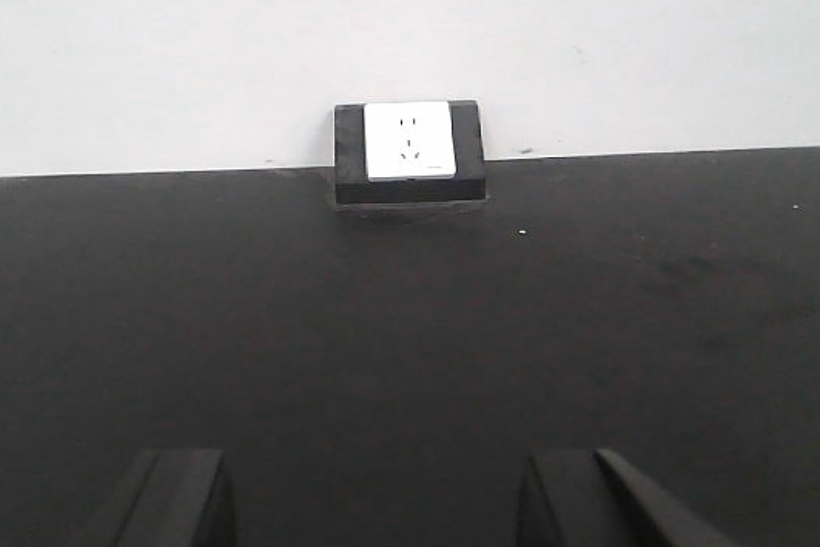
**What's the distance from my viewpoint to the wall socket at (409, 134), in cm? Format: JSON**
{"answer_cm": 74.4}

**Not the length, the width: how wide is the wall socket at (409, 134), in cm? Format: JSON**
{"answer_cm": 8.4}

